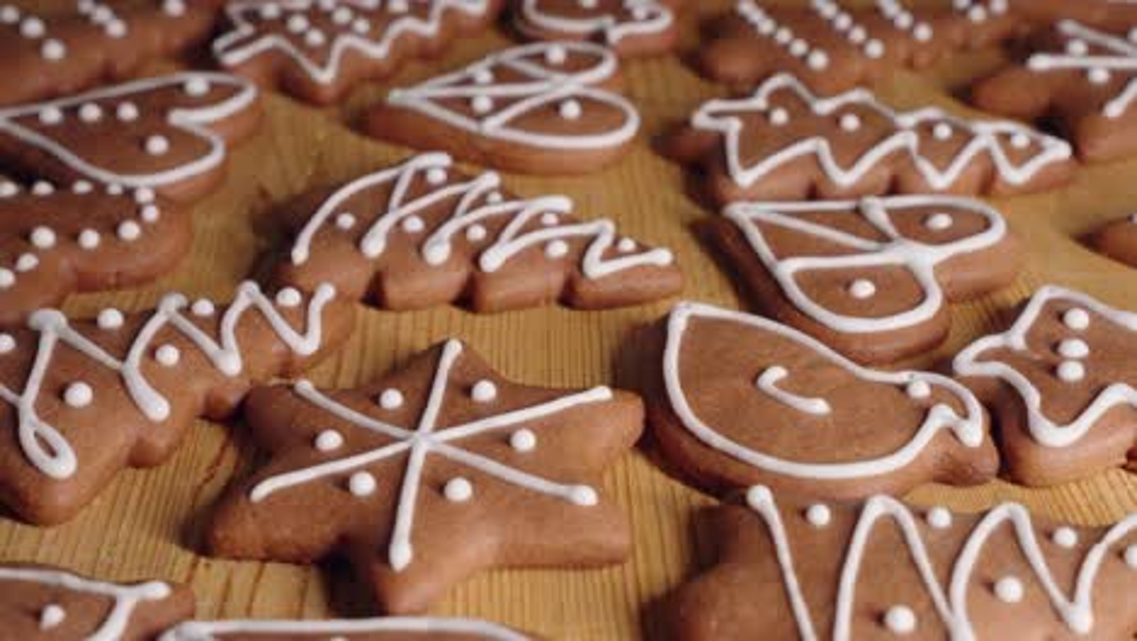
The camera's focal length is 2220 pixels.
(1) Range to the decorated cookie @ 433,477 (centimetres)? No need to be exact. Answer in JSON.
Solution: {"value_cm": 38}
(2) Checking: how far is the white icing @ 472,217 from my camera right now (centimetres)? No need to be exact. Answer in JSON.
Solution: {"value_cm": 44}
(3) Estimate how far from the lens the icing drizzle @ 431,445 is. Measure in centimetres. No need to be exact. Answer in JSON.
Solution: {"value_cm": 39}
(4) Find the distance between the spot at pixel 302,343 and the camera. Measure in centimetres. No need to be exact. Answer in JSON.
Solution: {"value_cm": 41}
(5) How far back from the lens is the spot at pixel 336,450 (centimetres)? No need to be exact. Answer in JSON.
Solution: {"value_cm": 39}
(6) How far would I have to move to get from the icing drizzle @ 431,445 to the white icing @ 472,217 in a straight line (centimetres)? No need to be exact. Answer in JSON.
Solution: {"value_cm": 7}
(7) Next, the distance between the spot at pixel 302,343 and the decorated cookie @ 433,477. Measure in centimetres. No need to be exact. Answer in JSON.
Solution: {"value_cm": 4}
